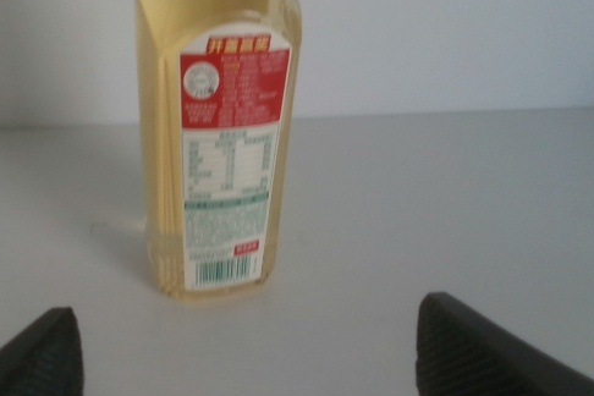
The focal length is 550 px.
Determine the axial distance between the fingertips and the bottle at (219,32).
0.104 m.
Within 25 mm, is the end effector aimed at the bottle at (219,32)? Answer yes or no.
No.
